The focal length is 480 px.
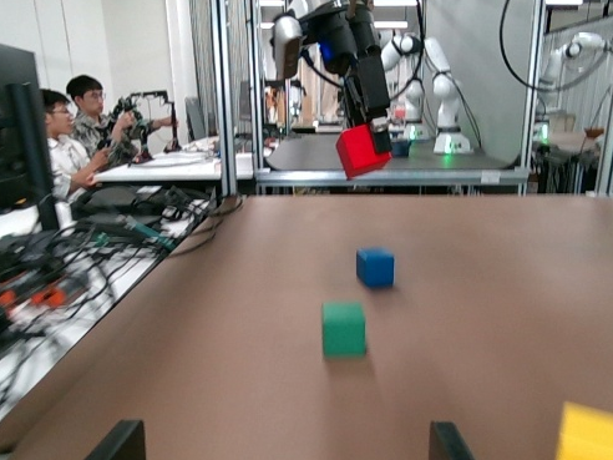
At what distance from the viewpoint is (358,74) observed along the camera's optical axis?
0.633 meters

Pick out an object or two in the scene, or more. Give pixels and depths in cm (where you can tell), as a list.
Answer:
- lifted red block (361,150)
- blue cube (374,268): 78.8 cm

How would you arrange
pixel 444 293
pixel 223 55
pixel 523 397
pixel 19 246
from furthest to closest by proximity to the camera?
pixel 223 55 → pixel 19 246 → pixel 444 293 → pixel 523 397

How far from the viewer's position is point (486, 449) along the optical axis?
41.1 cm

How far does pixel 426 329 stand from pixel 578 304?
0.255 m

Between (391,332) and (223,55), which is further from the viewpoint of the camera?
(223,55)

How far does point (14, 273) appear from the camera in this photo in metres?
0.792

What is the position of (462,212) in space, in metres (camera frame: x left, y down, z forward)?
(-0.428, -0.047, 1.310)

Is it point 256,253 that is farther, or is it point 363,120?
point 256,253

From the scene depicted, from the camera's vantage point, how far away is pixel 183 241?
1088 millimetres

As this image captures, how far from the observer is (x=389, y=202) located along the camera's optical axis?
1.454 metres

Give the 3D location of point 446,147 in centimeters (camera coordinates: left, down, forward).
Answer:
(-82.1, -47.9, 282.0)

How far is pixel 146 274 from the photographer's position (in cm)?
87.2

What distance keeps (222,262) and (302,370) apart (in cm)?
42.9

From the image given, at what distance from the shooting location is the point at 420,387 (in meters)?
0.508

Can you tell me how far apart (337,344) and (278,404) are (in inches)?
4.56

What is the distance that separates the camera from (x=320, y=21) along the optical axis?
2.136 ft

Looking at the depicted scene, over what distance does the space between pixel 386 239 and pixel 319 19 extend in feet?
1.743
